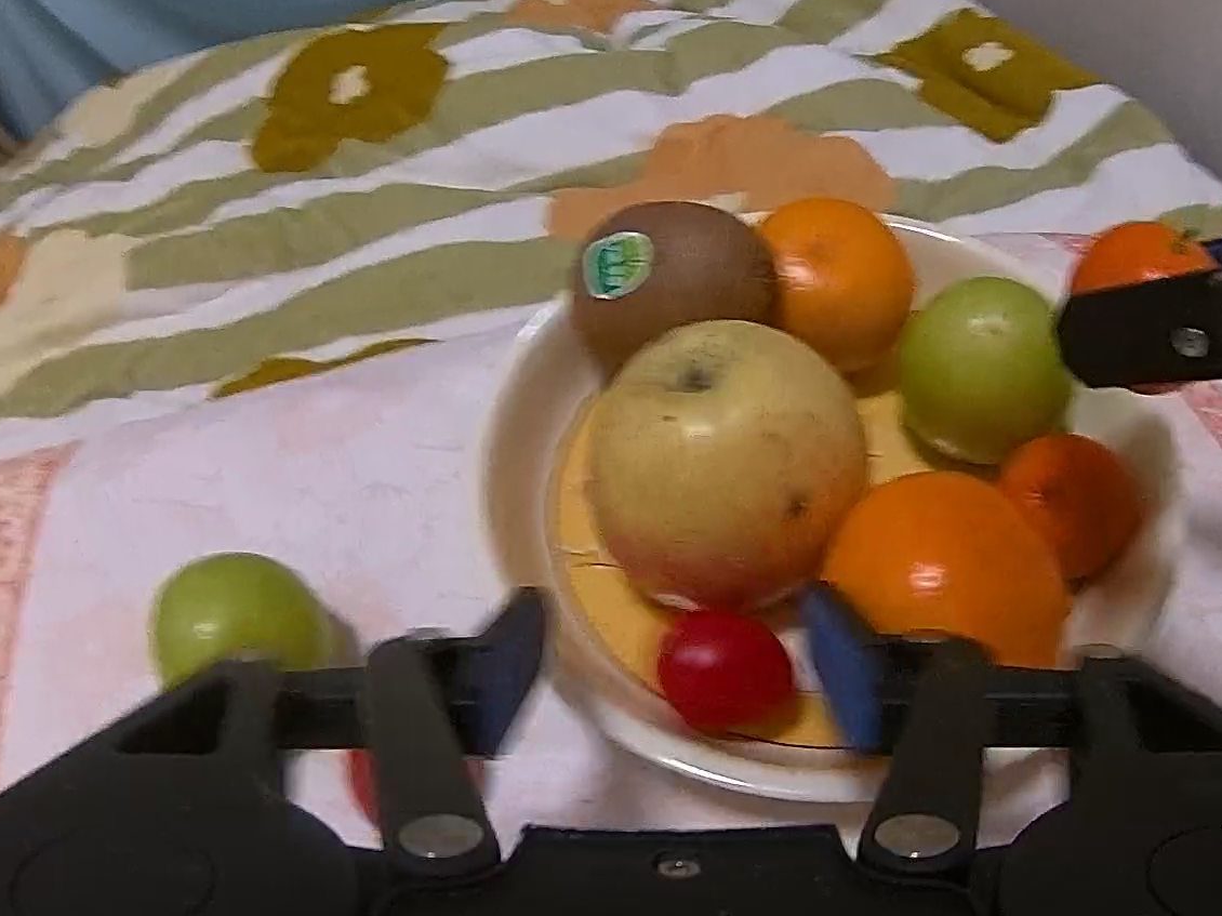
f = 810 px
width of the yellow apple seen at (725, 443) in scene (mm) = 65
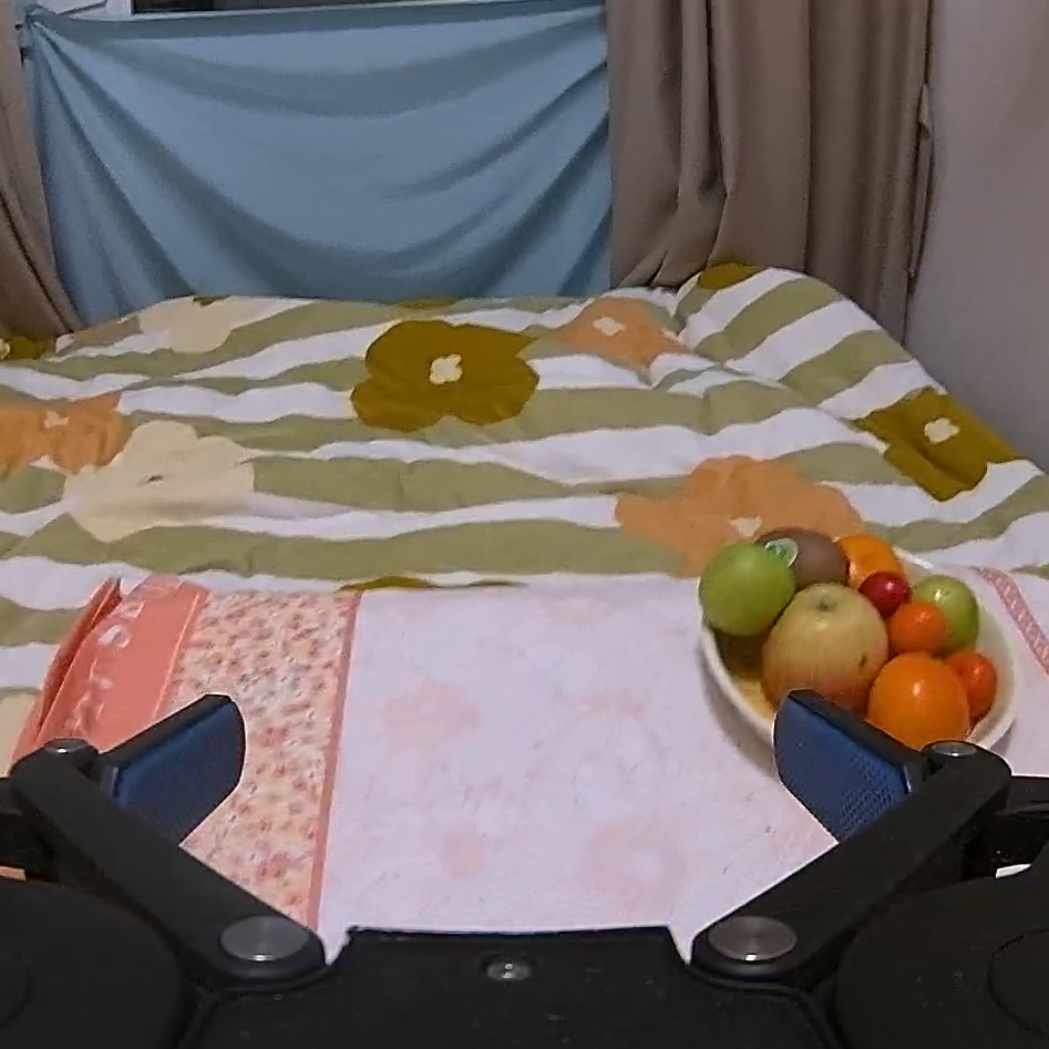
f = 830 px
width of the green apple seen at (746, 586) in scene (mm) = 49
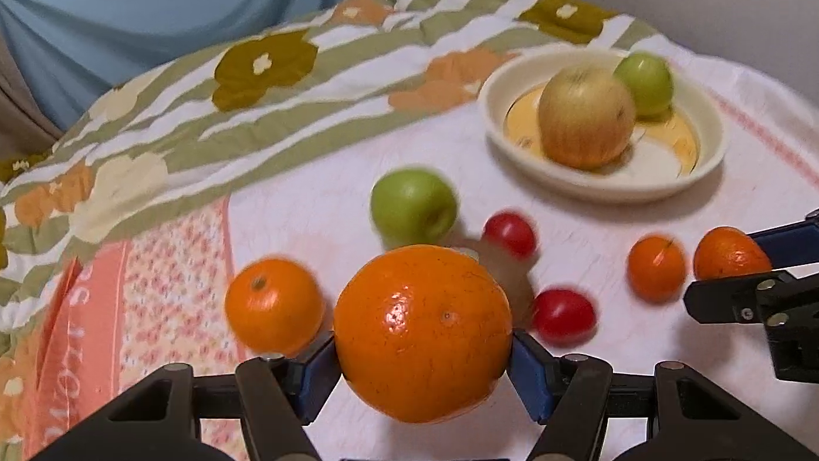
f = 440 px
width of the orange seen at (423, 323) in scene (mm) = 57
